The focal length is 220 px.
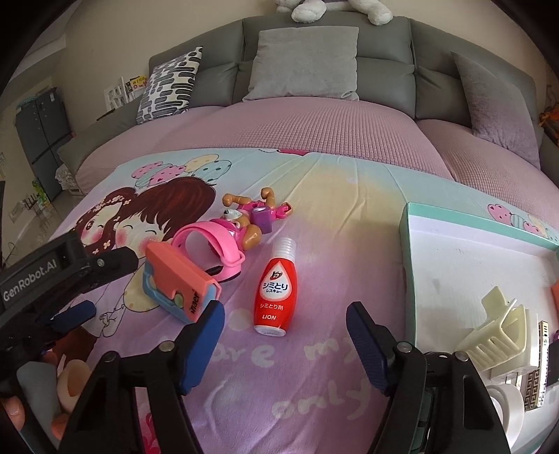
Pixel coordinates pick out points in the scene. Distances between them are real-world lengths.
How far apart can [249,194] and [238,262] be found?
112 millimetres

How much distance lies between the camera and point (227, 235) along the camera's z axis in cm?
14.5

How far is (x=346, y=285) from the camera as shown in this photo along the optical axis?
6.02 inches

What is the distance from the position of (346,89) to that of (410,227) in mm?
623

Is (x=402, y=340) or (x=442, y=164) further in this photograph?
(x=442, y=164)

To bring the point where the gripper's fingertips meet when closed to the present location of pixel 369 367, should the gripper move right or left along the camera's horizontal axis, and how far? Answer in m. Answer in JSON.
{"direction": "right", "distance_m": 0.035}

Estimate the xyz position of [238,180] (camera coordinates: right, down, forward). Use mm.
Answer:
(-56, -82, 253)

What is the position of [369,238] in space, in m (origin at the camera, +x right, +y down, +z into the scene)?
(0.075, -0.007, 0.178)

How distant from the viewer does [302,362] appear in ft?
0.399

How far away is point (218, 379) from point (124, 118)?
1492 millimetres

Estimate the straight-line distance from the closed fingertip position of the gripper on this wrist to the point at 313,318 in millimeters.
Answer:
25

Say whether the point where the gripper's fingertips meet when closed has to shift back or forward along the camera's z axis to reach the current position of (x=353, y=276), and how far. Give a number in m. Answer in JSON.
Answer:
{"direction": "forward", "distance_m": 0.028}

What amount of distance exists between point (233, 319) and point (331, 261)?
87mm

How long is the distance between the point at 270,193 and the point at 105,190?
1.167 feet

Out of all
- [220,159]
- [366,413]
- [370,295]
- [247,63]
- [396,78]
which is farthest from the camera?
[247,63]

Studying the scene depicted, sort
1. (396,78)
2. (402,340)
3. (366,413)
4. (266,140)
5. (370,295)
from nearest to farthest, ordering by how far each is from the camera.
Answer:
1. (366,413)
2. (402,340)
3. (370,295)
4. (266,140)
5. (396,78)

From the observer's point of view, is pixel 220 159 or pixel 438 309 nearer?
pixel 438 309

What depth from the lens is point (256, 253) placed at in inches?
7.05

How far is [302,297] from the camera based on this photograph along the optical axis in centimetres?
15.1

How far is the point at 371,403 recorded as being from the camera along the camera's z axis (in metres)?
0.097

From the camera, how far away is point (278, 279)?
0.469ft

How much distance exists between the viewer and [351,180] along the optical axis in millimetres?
234

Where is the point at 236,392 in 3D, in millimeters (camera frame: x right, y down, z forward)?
(-30, 91, 110)

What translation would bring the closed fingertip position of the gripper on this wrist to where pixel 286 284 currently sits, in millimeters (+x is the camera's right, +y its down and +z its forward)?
(1, -11, 13)

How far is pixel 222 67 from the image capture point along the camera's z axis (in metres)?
0.735

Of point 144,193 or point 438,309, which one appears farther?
point 144,193

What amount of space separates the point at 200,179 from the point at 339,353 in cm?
26.0
